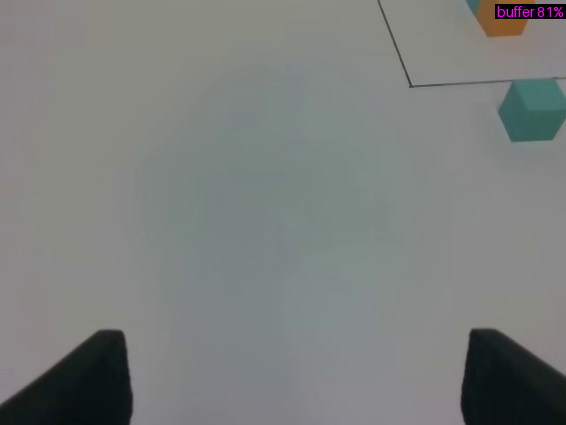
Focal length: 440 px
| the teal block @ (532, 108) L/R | right |
